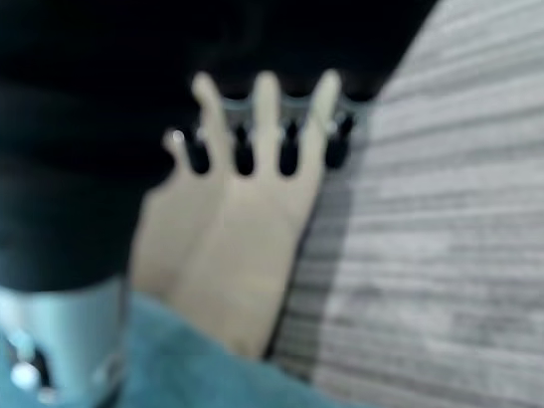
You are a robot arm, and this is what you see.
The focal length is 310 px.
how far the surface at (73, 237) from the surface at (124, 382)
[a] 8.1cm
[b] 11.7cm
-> a
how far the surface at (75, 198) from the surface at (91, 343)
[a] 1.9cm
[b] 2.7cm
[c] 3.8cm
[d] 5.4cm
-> d
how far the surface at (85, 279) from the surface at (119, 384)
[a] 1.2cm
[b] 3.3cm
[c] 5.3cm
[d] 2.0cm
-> c
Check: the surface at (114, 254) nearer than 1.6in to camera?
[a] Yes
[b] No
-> b
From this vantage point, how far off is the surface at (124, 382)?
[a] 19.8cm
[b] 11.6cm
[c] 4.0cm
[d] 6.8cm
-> b
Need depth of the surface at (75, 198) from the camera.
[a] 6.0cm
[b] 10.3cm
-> a
